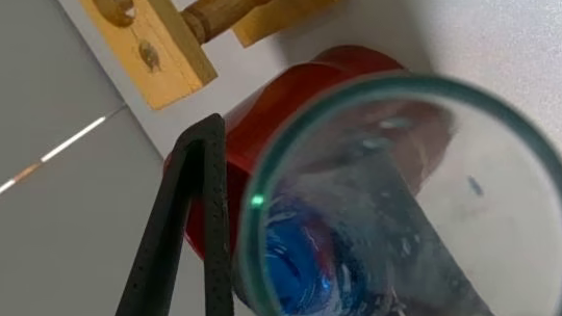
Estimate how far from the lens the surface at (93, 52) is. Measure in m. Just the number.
0.429
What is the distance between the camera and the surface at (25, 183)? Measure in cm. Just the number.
39.3
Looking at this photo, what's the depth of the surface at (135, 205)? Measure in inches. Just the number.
17.1
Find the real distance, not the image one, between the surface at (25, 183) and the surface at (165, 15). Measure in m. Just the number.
0.224
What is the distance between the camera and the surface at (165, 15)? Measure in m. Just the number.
0.212
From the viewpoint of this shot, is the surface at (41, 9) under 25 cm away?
No.
